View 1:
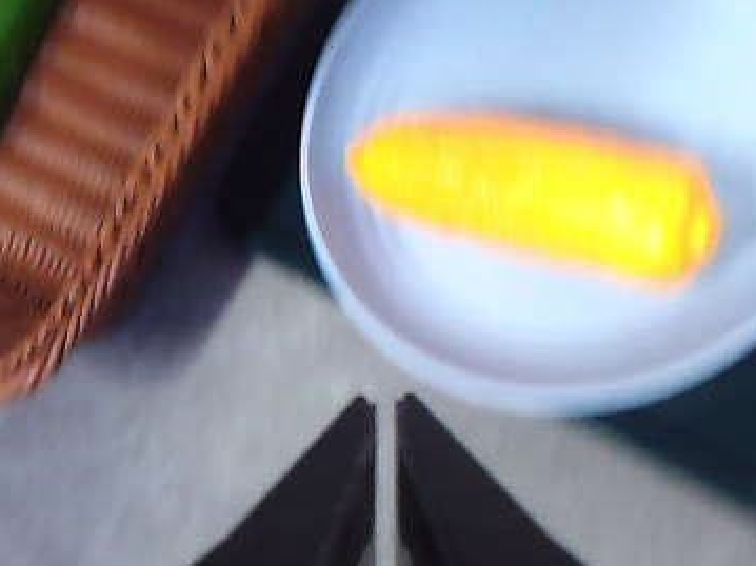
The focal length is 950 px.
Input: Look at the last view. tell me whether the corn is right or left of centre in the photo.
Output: Right
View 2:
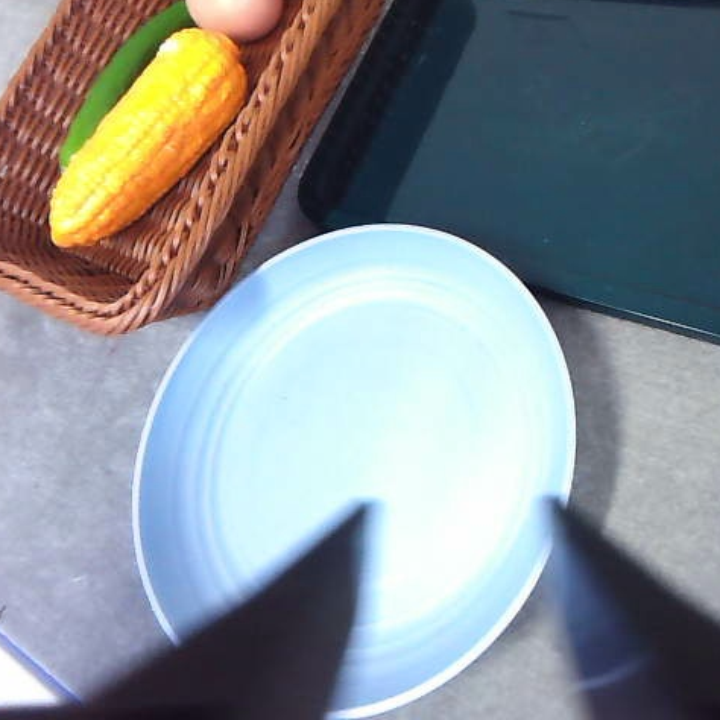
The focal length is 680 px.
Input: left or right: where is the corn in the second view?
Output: Left
